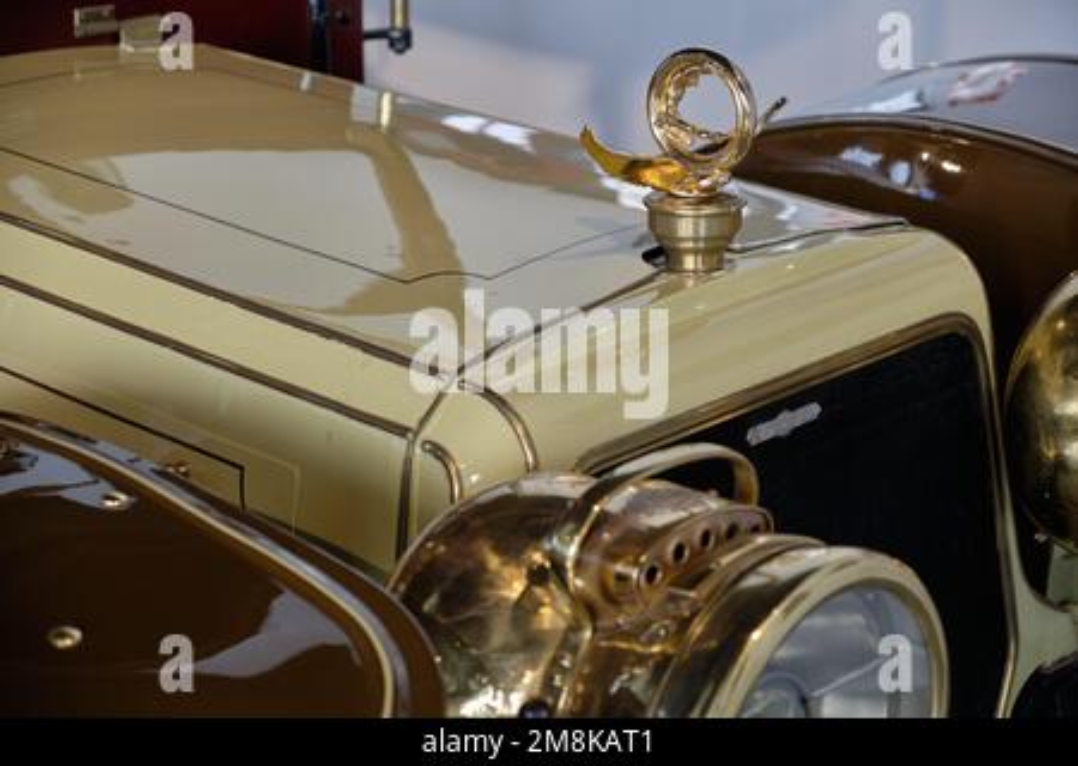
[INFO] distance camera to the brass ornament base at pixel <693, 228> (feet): 7.8
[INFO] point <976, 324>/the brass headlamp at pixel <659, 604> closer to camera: brass headlamp at pixel <659, 604>
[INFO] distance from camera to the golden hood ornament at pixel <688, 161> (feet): 7.7
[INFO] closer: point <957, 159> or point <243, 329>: point <243, 329>
